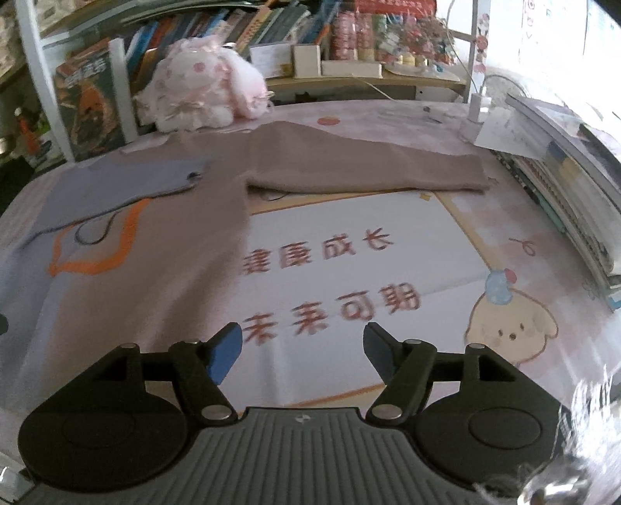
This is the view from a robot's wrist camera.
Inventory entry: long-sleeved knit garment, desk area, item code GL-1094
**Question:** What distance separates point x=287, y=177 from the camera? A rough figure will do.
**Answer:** approx. 314 millimetres

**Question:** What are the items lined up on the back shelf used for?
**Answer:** They are books, used for reading.

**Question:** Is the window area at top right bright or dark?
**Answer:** Bright

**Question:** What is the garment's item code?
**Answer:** GL-1094

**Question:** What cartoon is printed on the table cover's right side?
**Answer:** a cream-coloured puppy face

